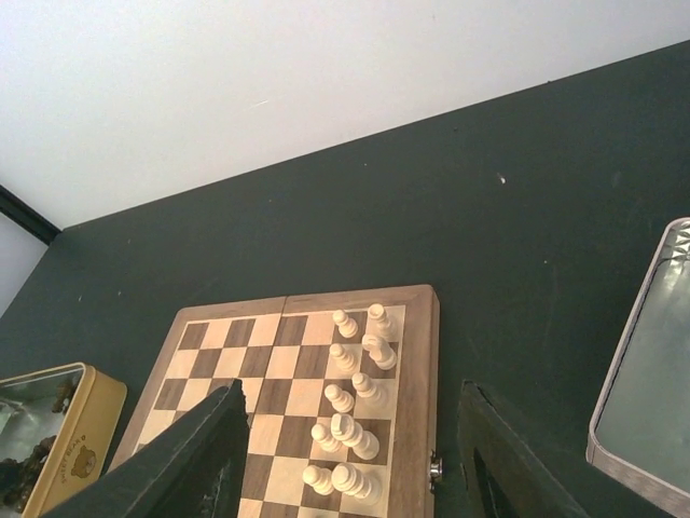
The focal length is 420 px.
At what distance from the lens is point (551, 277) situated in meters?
0.34

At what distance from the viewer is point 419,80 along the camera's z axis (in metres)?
0.54

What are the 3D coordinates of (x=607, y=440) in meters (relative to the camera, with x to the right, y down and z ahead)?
(0.165, 0.112, 0.258)

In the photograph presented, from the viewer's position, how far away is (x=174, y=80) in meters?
0.57

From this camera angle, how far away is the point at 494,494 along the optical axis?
0.256 feet

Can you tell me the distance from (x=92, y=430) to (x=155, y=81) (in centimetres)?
44.5

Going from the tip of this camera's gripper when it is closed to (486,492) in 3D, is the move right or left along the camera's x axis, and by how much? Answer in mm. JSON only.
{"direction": "right", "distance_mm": 25}

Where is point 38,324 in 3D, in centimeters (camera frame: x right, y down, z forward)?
(-45.6, 9.6, 62.9)

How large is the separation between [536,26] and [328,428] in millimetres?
484

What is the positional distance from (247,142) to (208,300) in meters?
0.27

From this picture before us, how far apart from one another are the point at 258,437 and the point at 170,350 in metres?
0.16

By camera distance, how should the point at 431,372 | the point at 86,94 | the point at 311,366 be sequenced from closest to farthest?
the point at 431,372 < the point at 311,366 < the point at 86,94

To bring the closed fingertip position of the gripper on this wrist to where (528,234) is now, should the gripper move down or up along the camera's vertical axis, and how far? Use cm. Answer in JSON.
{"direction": "up", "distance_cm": 5.6}

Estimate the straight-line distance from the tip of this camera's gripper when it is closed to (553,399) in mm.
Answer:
246

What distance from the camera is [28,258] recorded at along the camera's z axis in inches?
31.94

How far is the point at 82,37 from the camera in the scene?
53.8 centimetres

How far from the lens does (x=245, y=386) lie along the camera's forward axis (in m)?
0.37

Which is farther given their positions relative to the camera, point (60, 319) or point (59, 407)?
point (60, 319)

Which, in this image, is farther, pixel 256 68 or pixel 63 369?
pixel 256 68

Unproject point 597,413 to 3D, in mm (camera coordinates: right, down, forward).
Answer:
(145, 86, 235)

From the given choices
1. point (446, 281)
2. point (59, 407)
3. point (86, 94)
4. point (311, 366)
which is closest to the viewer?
point (311, 366)

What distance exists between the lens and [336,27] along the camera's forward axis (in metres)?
0.50

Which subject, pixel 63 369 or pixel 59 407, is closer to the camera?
pixel 63 369

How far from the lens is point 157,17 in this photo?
509 millimetres

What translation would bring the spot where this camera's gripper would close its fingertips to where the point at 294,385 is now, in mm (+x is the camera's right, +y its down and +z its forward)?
(-40, 70, 252)

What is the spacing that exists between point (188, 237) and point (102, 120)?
0.23 meters

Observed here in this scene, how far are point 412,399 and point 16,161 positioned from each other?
0.78m
